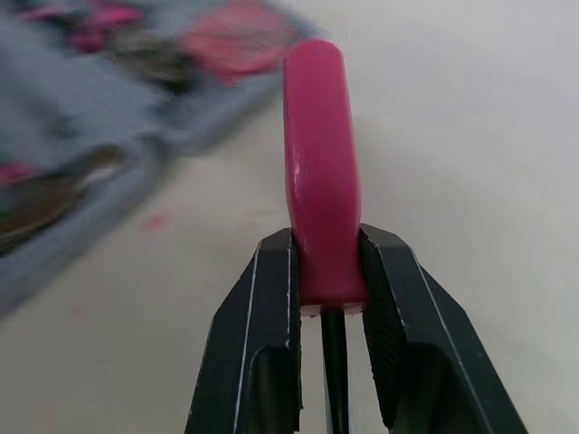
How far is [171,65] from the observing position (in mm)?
182

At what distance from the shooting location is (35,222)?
136 millimetres

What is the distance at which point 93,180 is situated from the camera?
15.2 cm

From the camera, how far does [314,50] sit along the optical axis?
4.15 inches

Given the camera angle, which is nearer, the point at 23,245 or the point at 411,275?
the point at 411,275

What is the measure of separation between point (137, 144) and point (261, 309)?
0.127 meters

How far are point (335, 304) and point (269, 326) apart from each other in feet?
0.076

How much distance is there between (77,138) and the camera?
0.522 feet

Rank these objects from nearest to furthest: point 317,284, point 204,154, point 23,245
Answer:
point 317,284
point 23,245
point 204,154

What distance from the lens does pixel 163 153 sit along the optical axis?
6.24 inches

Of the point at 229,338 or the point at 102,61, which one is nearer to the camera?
the point at 229,338

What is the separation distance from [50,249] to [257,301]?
110 millimetres

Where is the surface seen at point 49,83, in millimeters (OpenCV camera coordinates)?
(-118, -66, 171)

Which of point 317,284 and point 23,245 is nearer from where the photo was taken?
point 317,284

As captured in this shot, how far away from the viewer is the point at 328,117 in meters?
0.097

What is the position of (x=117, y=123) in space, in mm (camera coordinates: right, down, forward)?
(-81, -44, 164)

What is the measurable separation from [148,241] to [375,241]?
109 mm

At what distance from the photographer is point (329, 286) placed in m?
0.079

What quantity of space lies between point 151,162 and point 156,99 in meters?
0.038

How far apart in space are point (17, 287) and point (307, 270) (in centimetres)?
11.4

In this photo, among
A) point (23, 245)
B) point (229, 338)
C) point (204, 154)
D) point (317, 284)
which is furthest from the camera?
point (204, 154)

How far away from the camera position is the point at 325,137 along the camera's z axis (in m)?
0.094

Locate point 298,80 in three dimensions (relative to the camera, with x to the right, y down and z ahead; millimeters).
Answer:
(2, -40, 102)
